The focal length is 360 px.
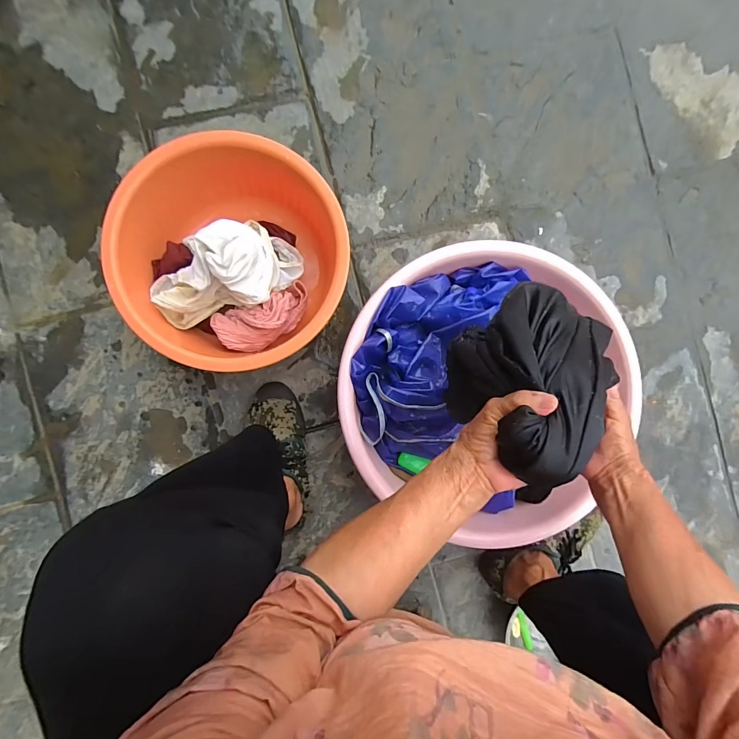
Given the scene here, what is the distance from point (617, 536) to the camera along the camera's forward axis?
1.260 ft

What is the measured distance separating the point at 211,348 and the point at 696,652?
0.670 meters

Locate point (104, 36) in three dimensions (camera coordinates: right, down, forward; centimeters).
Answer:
(-47.8, -60.0, 65.6)

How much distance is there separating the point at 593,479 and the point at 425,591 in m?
0.413

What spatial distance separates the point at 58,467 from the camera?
65.3 cm

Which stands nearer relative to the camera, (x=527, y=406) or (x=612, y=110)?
(x=527, y=406)

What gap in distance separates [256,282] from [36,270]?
43.6cm

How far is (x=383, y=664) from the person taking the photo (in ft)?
0.715

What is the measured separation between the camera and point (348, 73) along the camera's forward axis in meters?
0.681

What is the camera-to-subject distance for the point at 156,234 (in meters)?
0.572

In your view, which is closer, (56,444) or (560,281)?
(560,281)

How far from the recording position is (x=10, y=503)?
651mm

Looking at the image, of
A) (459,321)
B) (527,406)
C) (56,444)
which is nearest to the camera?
(527,406)

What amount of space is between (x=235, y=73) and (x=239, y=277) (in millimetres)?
434

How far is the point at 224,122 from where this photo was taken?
0.667 meters

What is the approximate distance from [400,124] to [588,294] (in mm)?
464

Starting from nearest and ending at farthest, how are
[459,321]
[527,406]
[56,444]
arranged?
[527,406]
[459,321]
[56,444]

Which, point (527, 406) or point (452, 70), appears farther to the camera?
point (452, 70)

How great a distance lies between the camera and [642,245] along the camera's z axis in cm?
71.7

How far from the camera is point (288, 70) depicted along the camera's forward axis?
0.675 m

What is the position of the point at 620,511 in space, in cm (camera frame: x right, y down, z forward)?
(26.8, 15.2, 38.9)

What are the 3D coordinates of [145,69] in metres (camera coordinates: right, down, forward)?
(-0.407, -0.544, 0.662)

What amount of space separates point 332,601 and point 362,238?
583mm
